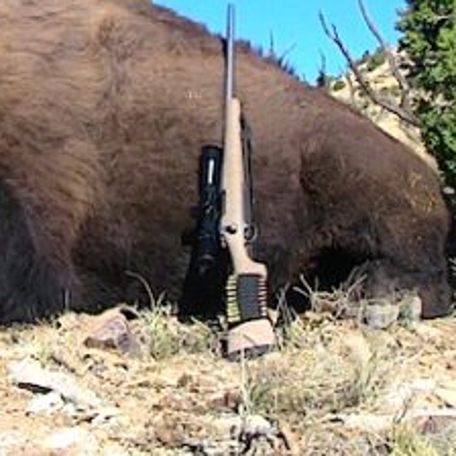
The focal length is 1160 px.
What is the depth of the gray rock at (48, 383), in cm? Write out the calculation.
Edge pixels: (8, 366), (100, 400)
Real size ≈ 33.8 cm
Size in the image = √((100 - 8)² + (400 - 366)²) = 98 px
Distance = focal length × real size / size in the image = 1160 × 33.8 / 98 = 400.1 cm
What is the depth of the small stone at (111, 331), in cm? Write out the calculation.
Edge pixels: (83, 338), (139, 338)
Real size ≈ 22.9 cm
Size in the image = 139 - 83 = 56 px
Distance = focal length × real size / size in the image = 1160 × 22.9 / 56 = 474.4 cm
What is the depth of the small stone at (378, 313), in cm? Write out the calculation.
Edge pixels: (360, 315), (399, 315)
Real size ≈ 19.2 cm
Size in the image = 399 - 360 = 39 px
Distance = focal length × real size / size in the image = 1160 × 19.2 / 39 = 571.1 cm
